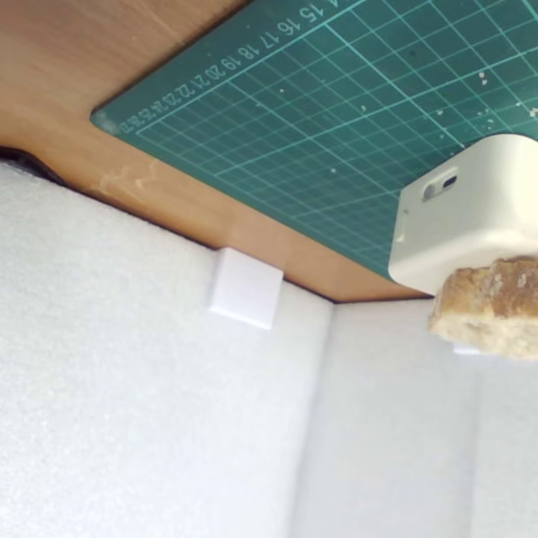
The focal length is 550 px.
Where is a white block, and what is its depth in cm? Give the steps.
Pixel: (246, 282)
Edges: (236, 319), (252, 257)
Apparent size = √((252 - 236)² + (319 - 257)²) = 64 px
Actual size ≈ 6.8 cm
Distance from the camera = focal length · actual size / apparent size = 550 · 6.8 / 64 = 58.4 cm
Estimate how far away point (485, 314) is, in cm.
28.3
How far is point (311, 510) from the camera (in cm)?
59.5
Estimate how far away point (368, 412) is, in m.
0.59
